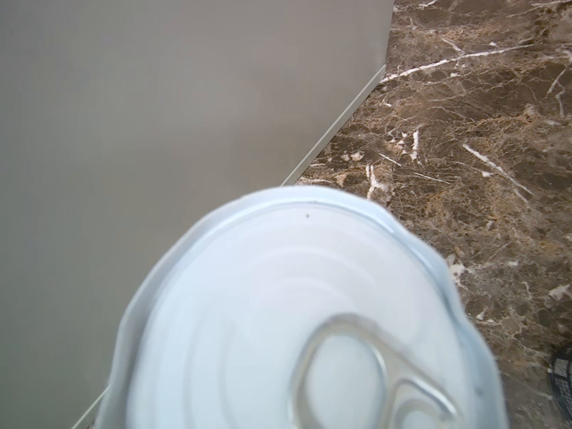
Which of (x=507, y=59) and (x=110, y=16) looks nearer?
(x=110, y=16)

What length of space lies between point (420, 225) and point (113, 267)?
281 mm

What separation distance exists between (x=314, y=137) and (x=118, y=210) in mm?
202

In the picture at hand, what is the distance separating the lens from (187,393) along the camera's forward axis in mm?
105

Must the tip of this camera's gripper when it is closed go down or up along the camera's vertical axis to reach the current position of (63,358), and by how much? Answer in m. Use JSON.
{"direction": "down", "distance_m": 0.054}

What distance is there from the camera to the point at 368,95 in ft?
1.041

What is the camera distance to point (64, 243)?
0.495 feet

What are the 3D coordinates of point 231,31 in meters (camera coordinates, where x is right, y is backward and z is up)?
(-0.032, -0.146, 0.102)

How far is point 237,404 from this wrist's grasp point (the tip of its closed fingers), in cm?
3.5

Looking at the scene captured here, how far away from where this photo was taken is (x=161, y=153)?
0.160 meters

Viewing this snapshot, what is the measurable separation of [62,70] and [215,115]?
7.8 cm

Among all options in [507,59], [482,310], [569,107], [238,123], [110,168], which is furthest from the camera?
[507,59]

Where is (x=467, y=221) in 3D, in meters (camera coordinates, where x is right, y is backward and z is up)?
(0.195, -0.241, -0.007)

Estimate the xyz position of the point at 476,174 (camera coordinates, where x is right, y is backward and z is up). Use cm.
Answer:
(21.6, -25.3, 4.3)

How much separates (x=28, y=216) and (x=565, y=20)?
0.576 m

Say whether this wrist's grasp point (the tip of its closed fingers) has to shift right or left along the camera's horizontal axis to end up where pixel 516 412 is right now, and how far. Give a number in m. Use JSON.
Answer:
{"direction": "right", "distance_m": 0.187}

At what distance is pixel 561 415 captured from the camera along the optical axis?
7.04 inches

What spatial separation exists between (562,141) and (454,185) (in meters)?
0.129

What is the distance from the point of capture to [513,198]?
23.6 cm

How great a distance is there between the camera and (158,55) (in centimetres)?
12.7

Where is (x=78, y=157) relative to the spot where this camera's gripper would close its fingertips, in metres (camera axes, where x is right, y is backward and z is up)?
(-0.111, -0.035, 0.076)

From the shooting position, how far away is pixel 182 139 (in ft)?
0.541

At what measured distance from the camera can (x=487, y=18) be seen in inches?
12.37

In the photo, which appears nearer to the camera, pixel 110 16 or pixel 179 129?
pixel 110 16

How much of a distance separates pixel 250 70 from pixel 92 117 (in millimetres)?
97

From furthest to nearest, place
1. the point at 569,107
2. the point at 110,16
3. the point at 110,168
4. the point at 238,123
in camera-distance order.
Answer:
the point at 569,107
the point at 238,123
the point at 110,168
the point at 110,16

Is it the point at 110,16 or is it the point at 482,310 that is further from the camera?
the point at 482,310
